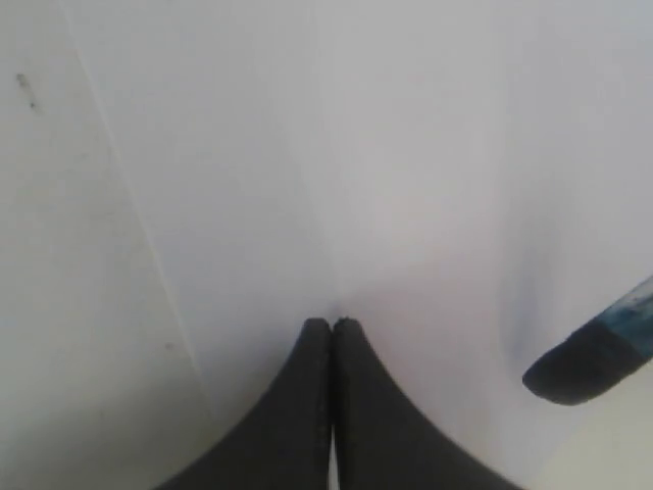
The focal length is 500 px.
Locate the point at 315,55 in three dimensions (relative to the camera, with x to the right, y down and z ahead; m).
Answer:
(-0.002, -0.046, 0.140)

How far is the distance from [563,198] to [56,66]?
17.2 cm

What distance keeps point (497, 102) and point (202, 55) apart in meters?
0.105

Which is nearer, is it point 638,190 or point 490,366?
point 490,366

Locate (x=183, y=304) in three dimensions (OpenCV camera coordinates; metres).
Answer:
(-0.032, 0.019, 0.114)

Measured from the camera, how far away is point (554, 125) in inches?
7.64

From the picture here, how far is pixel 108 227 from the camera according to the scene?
0.353 ft

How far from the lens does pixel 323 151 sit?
13.8cm

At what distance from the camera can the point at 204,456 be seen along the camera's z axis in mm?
66

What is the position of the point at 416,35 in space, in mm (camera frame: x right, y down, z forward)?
(29, -59, 160)

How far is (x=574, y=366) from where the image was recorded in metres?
0.128

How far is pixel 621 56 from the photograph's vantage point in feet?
0.739

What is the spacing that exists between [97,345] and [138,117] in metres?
0.050

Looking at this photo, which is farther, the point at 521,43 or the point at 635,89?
the point at 635,89

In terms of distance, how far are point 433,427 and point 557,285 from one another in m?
0.131

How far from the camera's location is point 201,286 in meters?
0.117

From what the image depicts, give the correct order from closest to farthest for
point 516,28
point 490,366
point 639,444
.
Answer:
point 490,366 < point 516,28 < point 639,444

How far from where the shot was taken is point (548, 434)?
177 mm

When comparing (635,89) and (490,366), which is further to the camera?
(635,89)

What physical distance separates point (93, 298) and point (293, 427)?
0.055m

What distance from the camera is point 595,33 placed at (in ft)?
0.706

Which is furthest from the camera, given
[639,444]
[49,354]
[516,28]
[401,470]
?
[639,444]

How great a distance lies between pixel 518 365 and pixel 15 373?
14.7 cm
